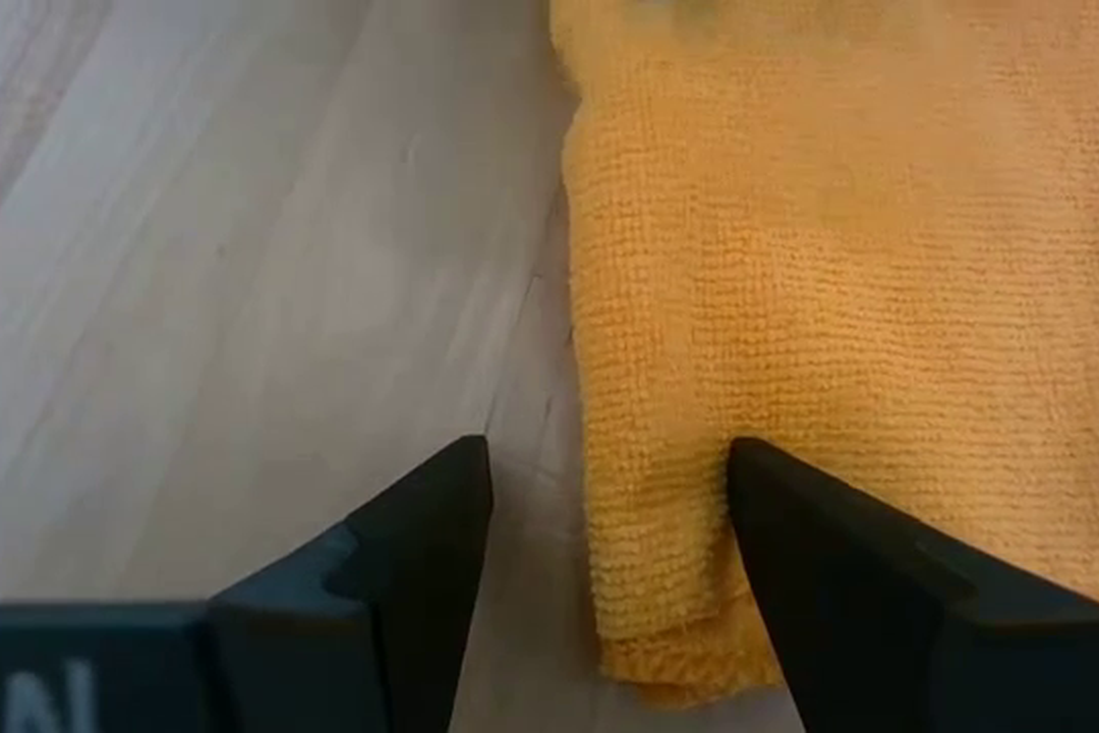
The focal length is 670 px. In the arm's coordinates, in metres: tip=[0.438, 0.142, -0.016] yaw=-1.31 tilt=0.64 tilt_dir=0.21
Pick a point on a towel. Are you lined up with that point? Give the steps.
Towel: at (888, 180)
Where the gripper would land if it went straight down: (623, 481)
Offset right in the picture: about 0.049 m
Offset up in the picture: about 0.054 m
Picture right, in the arm's axes = (cos(yaw), sin(yaw)) = (cos(-1.31), sin(-1.31)) = (0.258, -0.966)
Picture up, in the arm's axes = (-sin(yaw), cos(yaw)) = (0.966, 0.258)
Move = offset right * picture right + offset up * picture up = 0.049 * (0.258, -0.966) + 0.054 * (0.966, 0.258) = (0.065, -0.033) m
Goal = tip + move = (0.438, 0.142) + (0.065, -0.033) = (0.503, 0.109) m
Distance to move = sqrt(0.065^2 + (-0.033)^2) = 0.073 m
Lined up (within 0.02 m)? 0.073 >= 0.02, so no
